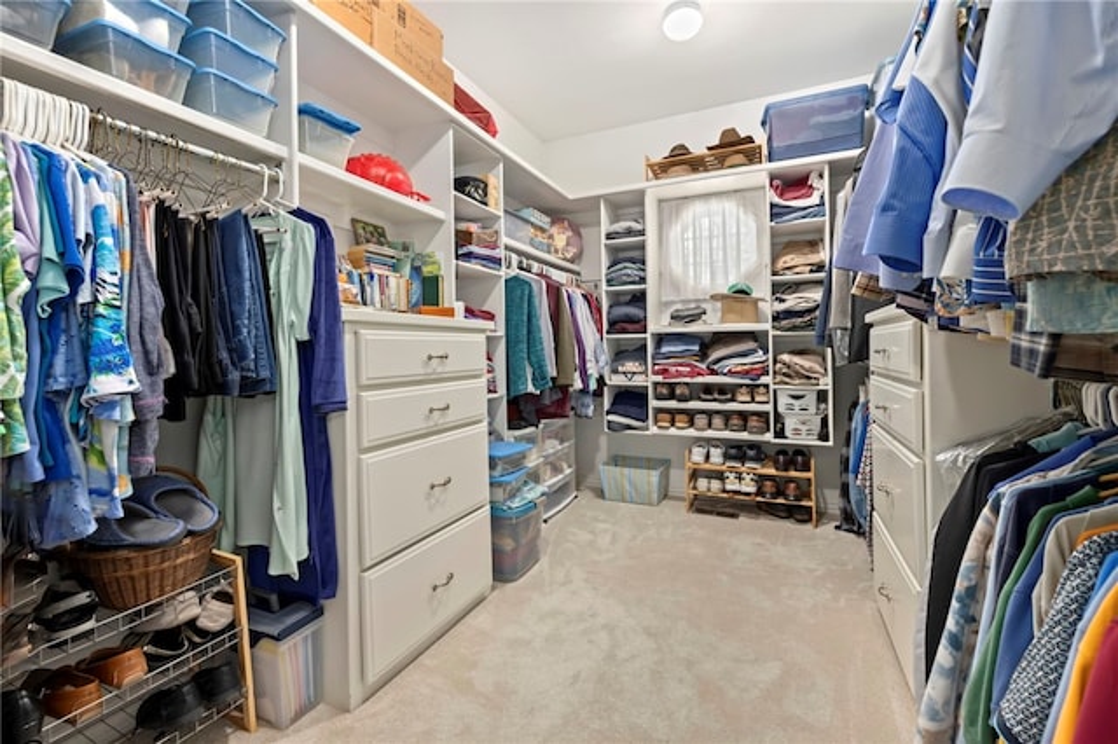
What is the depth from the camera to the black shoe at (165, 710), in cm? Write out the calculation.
Edge pixels: (136, 723), (201, 699)
True size across the view ≈ 15.7 cm
Apparent size = √((201 - 136)² + (723 - 699)²) = 69 px
Focal length ≈ 510 px
Depth = focal length × true size / apparent size = 510 × 15.7 / 69 = 116.0 cm
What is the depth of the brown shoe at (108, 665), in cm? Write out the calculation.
Edge pixels: (84, 673), (142, 648)
True size across the view ≈ 13.4 cm
Apparent size = √((142 - 84)² + (673 - 648)²) = 63 px
Depth = focal length × true size / apparent size = 510 × 13.4 / 63 = 108.5 cm
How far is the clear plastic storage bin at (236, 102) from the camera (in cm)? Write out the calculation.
Edge pixels: (188, 82), (272, 116)
True size across the view ≈ 23.1 cm
Apparent size = √((272 - 188)² + (116 - 82)²) = 91 px
Depth = focal length × true size / apparent size = 510 × 23.1 / 91 = 129.5 cm
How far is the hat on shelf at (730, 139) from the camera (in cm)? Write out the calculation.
Edge pixels: (706, 146), (754, 139)
True size across the view ≈ 26.9 cm
Apparent size = √((754 - 706)² + (146 - 139)²) = 49 px
Depth = focal length × true size / apparent size = 510 × 26.9 / 49 = 280.0 cm
